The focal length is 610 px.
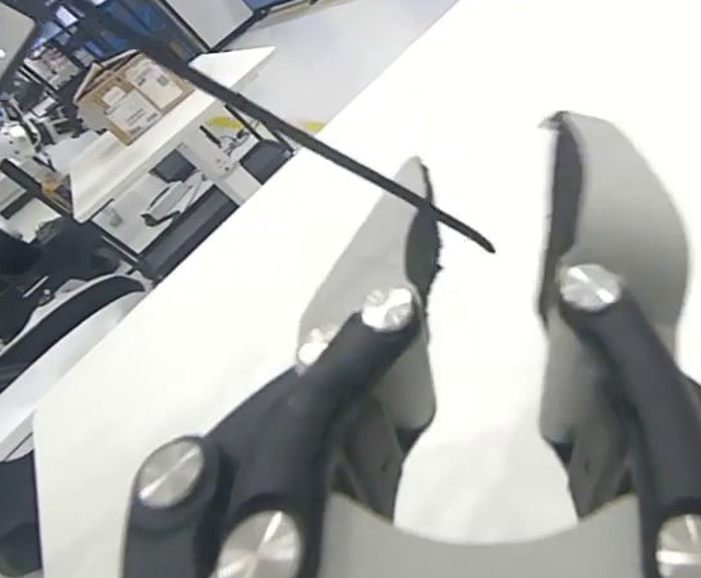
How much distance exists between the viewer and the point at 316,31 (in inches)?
148.76

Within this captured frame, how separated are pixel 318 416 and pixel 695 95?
0.917 feet

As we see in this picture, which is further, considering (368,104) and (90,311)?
(90,311)

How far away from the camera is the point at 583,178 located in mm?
91

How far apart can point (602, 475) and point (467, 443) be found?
16.5cm

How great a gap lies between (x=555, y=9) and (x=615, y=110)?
0.625ft

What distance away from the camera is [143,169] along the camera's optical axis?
1.462 metres

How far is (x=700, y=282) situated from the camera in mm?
198

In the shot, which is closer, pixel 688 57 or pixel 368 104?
pixel 688 57

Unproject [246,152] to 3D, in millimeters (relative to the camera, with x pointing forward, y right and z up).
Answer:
(2788, -440, 658)

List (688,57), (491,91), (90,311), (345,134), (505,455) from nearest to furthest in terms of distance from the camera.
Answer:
(505,455) → (688,57) → (491,91) → (345,134) → (90,311)

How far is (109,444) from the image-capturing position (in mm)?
435

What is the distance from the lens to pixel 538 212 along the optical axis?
0.943ft

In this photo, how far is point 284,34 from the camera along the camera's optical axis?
4.237 metres

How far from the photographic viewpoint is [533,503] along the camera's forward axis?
0.202 metres

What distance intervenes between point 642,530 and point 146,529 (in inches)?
2.16

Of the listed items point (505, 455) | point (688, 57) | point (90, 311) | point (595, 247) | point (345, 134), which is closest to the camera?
point (595, 247)

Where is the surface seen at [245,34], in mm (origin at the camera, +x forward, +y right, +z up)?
(4890, -845, 2186)

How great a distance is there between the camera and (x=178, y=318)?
50.2cm

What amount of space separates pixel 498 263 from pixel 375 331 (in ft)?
0.694

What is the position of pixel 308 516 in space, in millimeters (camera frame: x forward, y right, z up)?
(71, -3, -24)

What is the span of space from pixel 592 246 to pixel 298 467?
5.3 cm

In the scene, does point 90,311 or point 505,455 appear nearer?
point 505,455
